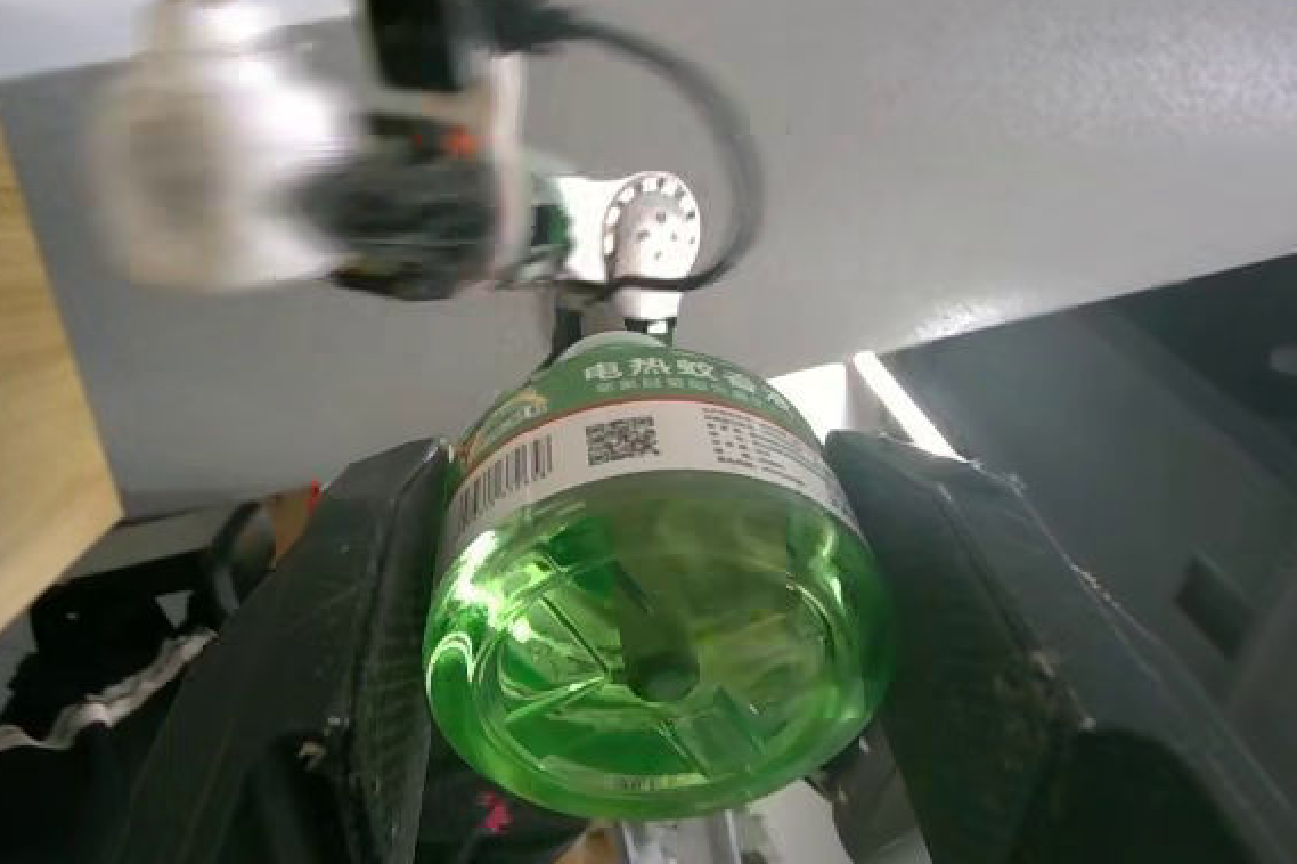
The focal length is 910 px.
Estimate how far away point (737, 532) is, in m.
0.074
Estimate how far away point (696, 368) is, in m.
0.089
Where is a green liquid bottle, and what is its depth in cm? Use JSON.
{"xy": [655, 628], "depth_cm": 7.8}
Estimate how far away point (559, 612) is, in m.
0.079
